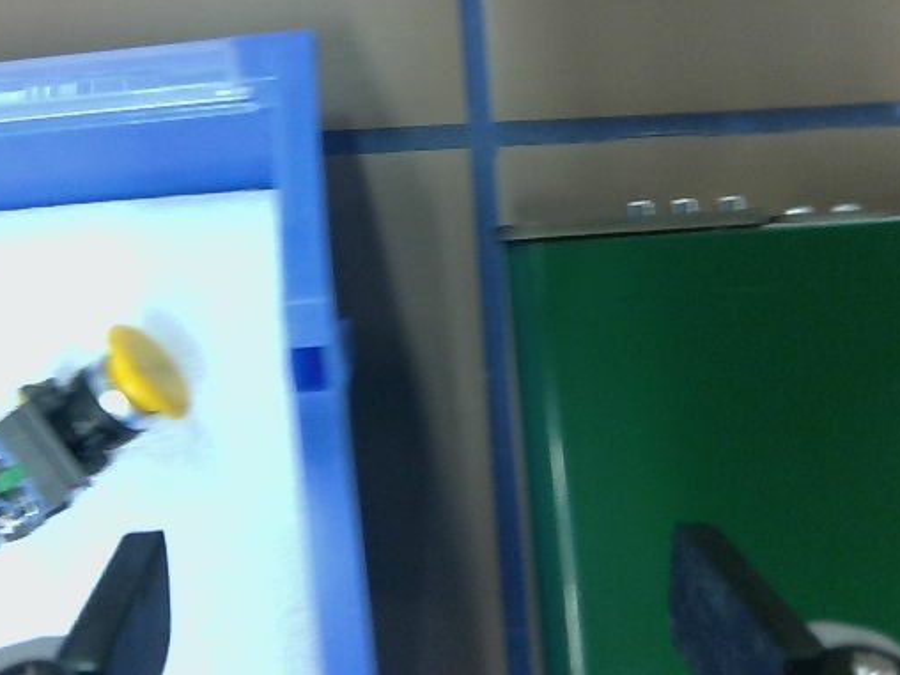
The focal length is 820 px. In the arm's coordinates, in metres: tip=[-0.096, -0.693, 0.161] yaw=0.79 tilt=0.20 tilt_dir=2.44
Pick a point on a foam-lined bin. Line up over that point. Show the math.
Foam-lined bin: pixel (169, 126)
Going straight down, the gripper lands at: (392, 437)
Offset right in the picture ~ -0.071 m
Offset up in the picture ~ 0.109 m
Picture right, in the arm's axes = (cos(yaw), sin(yaw)) = (cos(0.79), sin(0.79)) = (0.704, 0.710)
Picture up, in the arm's axes = (-sin(yaw), cos(yaw)) = (-0.710, 0.704)
Move = offset right * picture right + offset up * picture up = -0.071 * (0.704, 0.710) + 0.109 * (-0.710, 0.704) = (-0.127, 0.026) m
New position = tip + move = (-0.096, -0.693) + (-0.127, 0.026) = (-0.223, -0.667) m
Distance to move = sqrt((-0.127)**2 + 0.026**2) = 0.130 m
Lined up before moving (within 0.02 m)? 0.130 >= 0.02, so no
